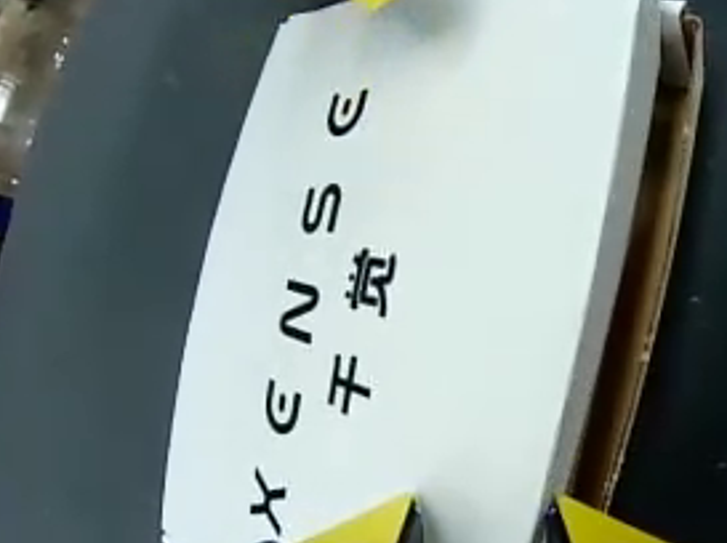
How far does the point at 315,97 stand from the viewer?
0.509ft

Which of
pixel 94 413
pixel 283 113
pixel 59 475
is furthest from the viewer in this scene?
pixel 59 475

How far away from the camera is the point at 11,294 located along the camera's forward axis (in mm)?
443

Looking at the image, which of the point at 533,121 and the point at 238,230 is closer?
the point at 533,121

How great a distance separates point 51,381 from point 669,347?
0.38 meters

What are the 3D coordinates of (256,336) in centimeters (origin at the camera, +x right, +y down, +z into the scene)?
(-2.9, 1.7, 15.1)

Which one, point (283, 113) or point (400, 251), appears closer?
point (400, 251)

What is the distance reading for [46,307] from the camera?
37.6 cm

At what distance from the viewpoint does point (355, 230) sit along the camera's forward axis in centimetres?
13.2

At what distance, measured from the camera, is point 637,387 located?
125 mm

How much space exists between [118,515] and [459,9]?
0.30 meters

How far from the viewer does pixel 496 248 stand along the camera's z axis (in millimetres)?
105

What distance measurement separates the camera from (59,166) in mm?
411

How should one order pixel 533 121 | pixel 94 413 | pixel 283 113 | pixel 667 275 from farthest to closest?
pixel 94 413
pixel 283 113
pixel 667 275
pixel 533 121

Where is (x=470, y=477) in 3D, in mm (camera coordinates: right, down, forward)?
(19, 39, 100)

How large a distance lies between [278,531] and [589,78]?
0.424 ft

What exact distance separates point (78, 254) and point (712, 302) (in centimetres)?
36.5

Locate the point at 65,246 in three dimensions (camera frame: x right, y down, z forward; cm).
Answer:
(-22.0, -2.0, 37.0)

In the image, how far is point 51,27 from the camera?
3.43m

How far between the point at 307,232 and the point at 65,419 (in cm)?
28.7

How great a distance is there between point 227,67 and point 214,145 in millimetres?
45

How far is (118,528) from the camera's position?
0.905 ft

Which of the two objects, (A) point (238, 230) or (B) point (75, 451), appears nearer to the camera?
(A) point (238, 230)
